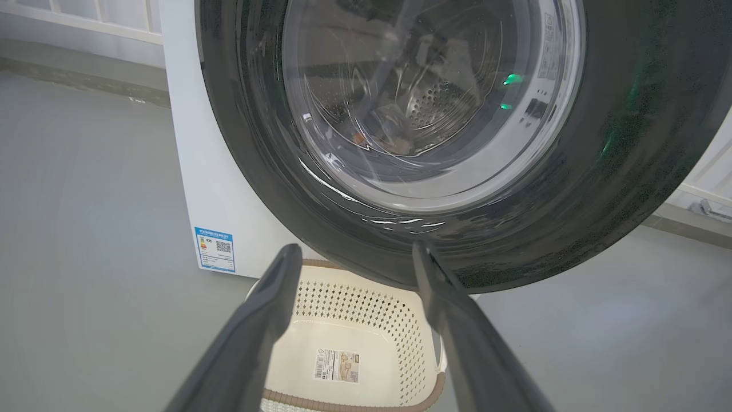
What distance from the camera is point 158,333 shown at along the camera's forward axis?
42.8cm

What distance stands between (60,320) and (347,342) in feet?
1.485

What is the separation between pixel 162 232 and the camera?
0.576 m

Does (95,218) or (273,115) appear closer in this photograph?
(273,115)

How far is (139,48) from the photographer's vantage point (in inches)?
34.87

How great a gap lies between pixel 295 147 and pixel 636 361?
0.880m

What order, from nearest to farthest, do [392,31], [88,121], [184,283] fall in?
[392,31], [184,283], [88,121]

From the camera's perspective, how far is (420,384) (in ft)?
1.310

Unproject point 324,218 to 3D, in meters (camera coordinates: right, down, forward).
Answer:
(-0.055, 0.028, 0.384)

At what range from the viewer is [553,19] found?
0.281m

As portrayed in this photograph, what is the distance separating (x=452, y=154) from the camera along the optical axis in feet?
1.315

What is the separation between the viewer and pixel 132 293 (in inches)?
18.26

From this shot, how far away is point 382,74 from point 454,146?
0.143 m

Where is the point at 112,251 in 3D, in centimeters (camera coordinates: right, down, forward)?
(-47.8, 10.1, 51.0)

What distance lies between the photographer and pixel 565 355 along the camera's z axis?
579 mm

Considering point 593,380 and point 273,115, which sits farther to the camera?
point 593,380

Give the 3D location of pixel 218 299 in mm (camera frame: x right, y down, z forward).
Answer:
(-263, 182, 495)

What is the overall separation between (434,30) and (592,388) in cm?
72.0

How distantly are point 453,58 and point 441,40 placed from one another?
2.6cm

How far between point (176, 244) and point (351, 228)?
40.9cm

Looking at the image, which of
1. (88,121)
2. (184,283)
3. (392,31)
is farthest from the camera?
(88,121)

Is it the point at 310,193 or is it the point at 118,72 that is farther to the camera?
the point at 118,72

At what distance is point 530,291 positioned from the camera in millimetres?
715
